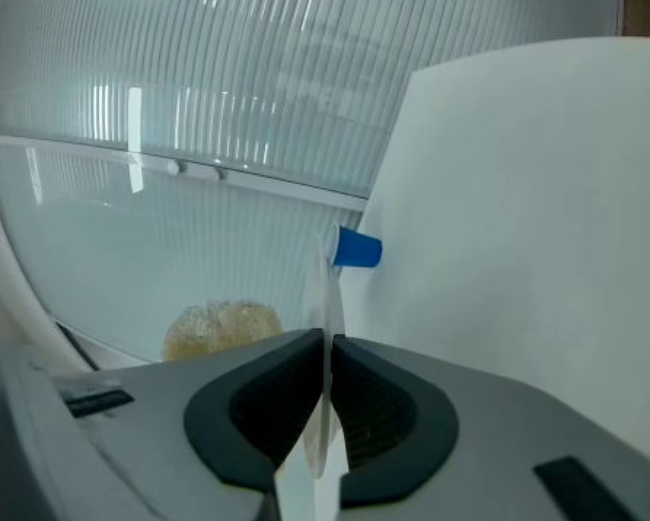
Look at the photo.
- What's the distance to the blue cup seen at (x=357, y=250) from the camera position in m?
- 0.319 meters
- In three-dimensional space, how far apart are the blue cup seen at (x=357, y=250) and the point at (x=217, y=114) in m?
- 0.389 meters
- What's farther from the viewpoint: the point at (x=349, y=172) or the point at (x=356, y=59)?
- the point at (x=349, y=172)
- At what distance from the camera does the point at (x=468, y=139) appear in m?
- 0.167 meters
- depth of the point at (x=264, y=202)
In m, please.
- 0.485 meters
